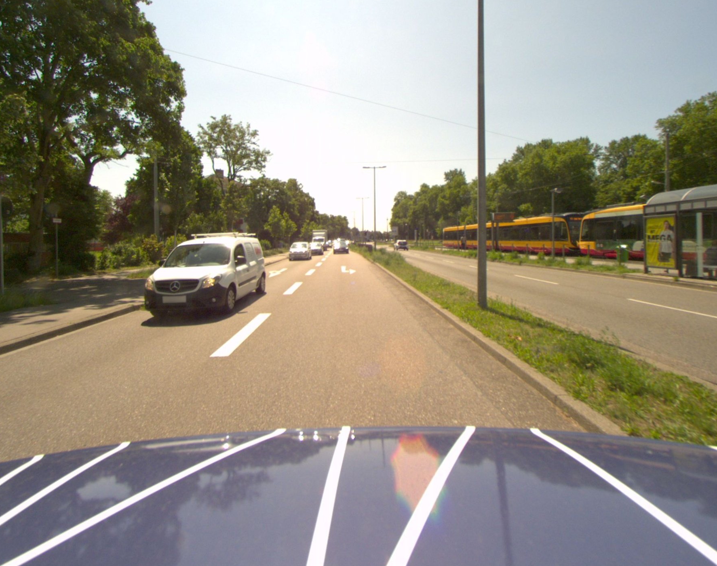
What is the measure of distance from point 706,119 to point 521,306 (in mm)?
66989

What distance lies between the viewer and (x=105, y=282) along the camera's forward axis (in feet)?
49.4

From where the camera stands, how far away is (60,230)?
17.8 m

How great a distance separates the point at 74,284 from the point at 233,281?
1041cm

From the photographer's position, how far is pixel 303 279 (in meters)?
15.8

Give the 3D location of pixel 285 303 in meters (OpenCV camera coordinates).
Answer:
(-2.04, 0.54, 10.09)

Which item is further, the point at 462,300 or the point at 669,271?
the point at 669,271

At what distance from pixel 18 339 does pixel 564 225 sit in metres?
33.2

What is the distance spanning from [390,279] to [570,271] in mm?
8952

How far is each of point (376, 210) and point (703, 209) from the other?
2655 centimetres

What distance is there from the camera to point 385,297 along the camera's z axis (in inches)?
408

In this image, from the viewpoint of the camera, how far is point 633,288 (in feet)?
40.6

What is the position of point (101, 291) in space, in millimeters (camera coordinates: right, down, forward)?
(-9105, 278, 12758)

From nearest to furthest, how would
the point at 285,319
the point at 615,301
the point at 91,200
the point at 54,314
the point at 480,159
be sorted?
the point at 480,159 < the point at 285,319 < the point at 54,314 < the point at 615,301 < the point at 91,200

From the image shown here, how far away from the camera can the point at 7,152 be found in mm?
8048

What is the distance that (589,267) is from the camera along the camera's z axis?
56.6 feet

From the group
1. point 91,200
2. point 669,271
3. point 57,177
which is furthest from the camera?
point 91,200

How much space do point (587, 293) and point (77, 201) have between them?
78.1ft

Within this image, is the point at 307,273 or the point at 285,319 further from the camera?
the point at 307,273

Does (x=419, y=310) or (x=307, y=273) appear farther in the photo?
(x=307, y=273)

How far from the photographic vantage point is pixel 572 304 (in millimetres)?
9246

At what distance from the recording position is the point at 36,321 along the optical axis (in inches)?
311

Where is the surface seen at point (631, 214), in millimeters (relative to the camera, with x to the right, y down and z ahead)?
(16029, -4132, 21975)
